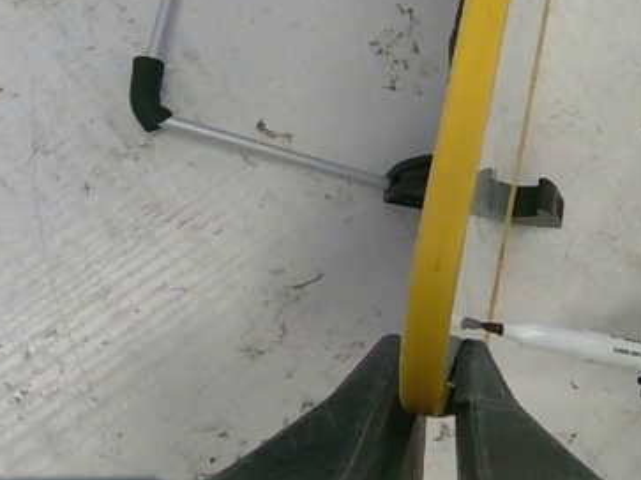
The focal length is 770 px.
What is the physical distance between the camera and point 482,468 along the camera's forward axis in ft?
0.27

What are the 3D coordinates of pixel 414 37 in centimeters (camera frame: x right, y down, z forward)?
(4.0, -8.5, 32.3)

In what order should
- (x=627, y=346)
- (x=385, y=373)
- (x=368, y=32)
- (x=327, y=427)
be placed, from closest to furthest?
(x=327, y=427)
(x=385, y=373)
(x=627, y=346)
(x=368, y=32)

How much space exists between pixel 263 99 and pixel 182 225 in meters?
0.06

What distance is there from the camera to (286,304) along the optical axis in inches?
11.81

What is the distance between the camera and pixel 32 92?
29.2 centimetres

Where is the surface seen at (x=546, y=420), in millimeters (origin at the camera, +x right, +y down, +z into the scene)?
(97, 78, 314)

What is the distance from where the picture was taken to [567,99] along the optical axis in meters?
0.33

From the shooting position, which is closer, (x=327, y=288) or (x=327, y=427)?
(x=327, y=427)

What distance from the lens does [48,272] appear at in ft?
0.94

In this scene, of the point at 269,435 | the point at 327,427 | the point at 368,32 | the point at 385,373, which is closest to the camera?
the point at 327,427

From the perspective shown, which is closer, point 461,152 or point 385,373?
point 461,152

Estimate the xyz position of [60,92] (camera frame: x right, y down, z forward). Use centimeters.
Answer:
(-9.0, -5.2, 29.4)

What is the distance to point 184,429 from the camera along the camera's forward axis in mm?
288

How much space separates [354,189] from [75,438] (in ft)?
0.44

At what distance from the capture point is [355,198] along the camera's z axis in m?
0.31

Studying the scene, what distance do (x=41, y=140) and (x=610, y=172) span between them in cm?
23.2

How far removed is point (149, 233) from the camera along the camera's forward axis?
29.4cm

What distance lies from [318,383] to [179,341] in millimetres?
54

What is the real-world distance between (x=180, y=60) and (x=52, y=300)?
9.9 cm

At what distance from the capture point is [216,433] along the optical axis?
29.0cm

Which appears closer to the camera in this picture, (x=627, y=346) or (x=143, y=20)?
(x=627, y=346)

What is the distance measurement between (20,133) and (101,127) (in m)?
0.03
